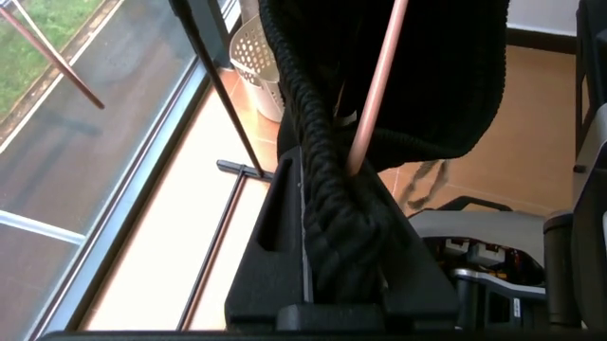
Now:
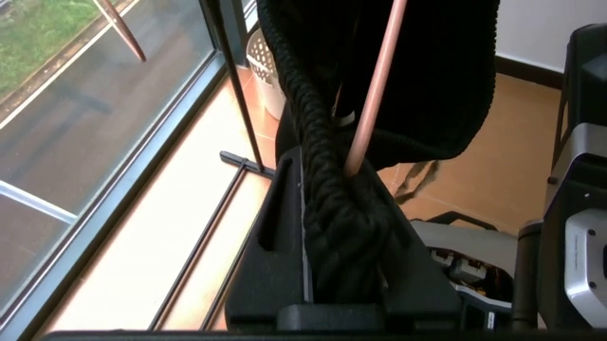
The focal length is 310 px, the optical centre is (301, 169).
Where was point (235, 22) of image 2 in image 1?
[214, 23]
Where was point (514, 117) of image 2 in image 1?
[515, 88]
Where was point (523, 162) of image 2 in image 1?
[528, 133]
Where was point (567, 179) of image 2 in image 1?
[597, 168]
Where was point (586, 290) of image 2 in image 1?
out of view
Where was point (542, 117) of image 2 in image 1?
[543, 85]
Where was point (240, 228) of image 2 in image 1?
[247, 236]
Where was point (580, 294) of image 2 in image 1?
out of view
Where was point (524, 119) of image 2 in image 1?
[526, 89]
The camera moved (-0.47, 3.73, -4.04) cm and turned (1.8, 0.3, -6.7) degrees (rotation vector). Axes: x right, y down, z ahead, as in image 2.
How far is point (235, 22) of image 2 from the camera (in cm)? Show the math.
Same point in image 1: (214, 23)
Lens distortion: small
With the camera's turn undone = (214, 23) rotated by (-1.8, -0.3, 6.7) degrees = (230, 25)
Disparity in x = 230 - 235 = -5 px, too small to triangulate
Depth ≈ 141.3 cm
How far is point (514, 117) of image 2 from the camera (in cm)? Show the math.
Same point in image 1: (515, 88)
Lens distortion: small
With the camera's turn undone = (515, 88) rotated by (-1.8, -0.3, 6.7) degrees = (519, 124)
Disparity in y = 124 - 117 = 7 px, too small to triangulate
Depth ≈ 156.4 cm
